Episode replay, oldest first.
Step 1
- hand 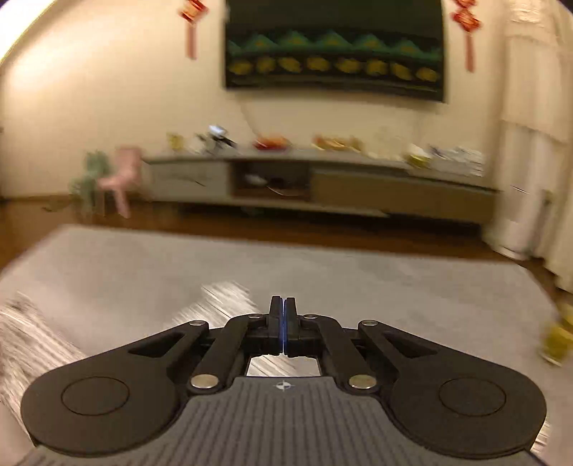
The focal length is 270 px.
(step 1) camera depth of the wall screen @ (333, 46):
1.2 m
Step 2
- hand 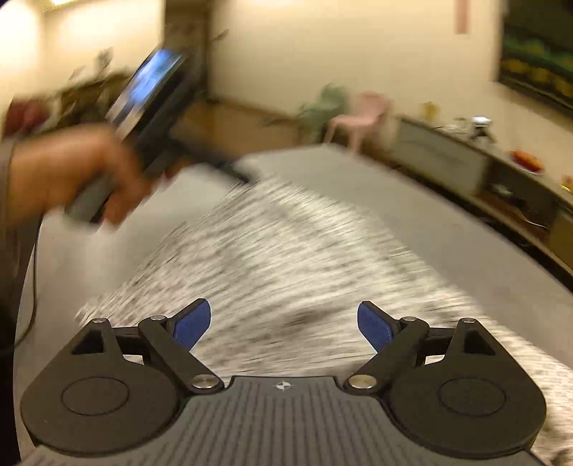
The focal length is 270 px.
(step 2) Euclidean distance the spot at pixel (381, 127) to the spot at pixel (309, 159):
1.6 m
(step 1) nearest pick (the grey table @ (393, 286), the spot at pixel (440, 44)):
the grey table @ (393, 286)
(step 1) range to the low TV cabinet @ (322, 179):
1.3 m
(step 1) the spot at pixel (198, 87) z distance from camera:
1.5 m
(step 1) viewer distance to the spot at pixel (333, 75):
1.3 m
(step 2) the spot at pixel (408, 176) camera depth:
1.6 m
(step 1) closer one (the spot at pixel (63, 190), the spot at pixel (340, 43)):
the spot at pixel (340, 43)
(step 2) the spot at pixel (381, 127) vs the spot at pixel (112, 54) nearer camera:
the spot at pixel (381, 127)
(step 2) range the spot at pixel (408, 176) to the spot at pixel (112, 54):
3.7 m
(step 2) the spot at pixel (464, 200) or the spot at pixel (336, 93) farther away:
the spot at pixel (336, 93)
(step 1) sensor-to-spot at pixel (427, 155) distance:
1.2 m
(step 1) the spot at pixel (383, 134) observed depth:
1.4 m
